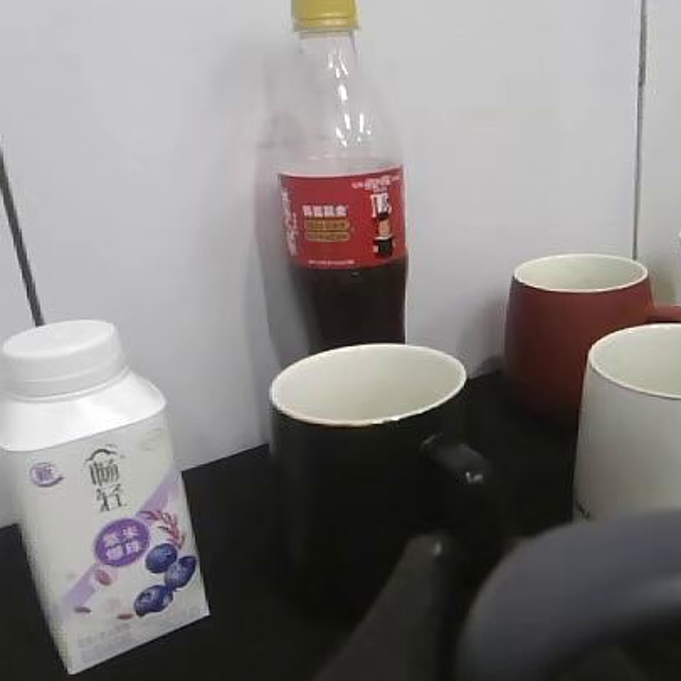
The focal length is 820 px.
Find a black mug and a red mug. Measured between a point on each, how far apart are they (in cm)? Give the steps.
Black mug: at (379, 469), depth: about 30.9 cm
Red mug: at (569, 301), depth: about 45.6 cm
Difference in the image plane: about 11.8 cm
Depth difference = 45.6 - 30.9 = 14.7 cm
Total distance = sqrt(difference in the image plane^2 + depth difference^2) = sqrt(11.8^2 + 14.7^2) = 18.9 cm
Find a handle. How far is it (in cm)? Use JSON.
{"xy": [473, 503], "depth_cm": 29.6}
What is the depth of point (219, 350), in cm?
45.1
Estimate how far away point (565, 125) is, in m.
0.551
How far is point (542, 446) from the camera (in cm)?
45.3
